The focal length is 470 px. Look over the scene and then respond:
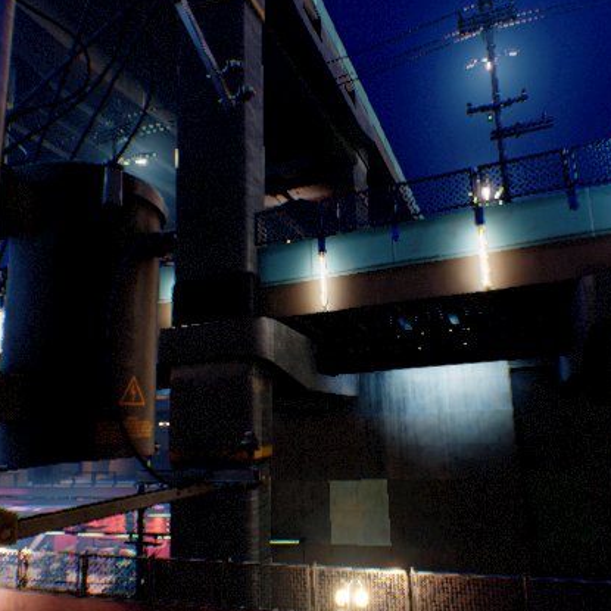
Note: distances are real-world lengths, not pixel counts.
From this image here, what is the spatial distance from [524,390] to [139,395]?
23.0 m

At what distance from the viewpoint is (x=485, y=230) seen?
1373cm

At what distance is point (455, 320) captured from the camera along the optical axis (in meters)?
16.3

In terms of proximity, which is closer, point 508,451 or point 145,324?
point 145,324

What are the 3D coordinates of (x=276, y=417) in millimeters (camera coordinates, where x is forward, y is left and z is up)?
(24956, 1452, -6071)

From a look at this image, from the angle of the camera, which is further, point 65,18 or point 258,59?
point 65,18

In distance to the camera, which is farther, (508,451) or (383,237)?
(508,451)

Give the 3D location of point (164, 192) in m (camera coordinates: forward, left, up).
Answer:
(36.77, 10.22, 8.18)

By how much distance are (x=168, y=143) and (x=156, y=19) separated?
390 inches

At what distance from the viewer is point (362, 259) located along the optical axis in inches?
597

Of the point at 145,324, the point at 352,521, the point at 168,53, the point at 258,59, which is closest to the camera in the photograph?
the point at 145,324

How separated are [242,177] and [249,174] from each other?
0.99ft

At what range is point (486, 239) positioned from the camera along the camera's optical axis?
13648 mm

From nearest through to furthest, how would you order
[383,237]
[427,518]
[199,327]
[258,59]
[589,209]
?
[589,209] < [383,237] < [199,327] < [258,59] < [427,518]

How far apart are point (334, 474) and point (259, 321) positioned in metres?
11.3

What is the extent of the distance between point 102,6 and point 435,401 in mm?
24680

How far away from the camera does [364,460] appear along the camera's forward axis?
2247 centimetres

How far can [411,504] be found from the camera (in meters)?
21.1

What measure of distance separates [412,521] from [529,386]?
8640 mm

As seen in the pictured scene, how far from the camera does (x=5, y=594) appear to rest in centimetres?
1528

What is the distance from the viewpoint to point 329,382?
19.7 m

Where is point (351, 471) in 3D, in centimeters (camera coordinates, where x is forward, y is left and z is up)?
(2260, -234, -830)

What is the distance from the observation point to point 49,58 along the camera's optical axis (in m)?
25.7
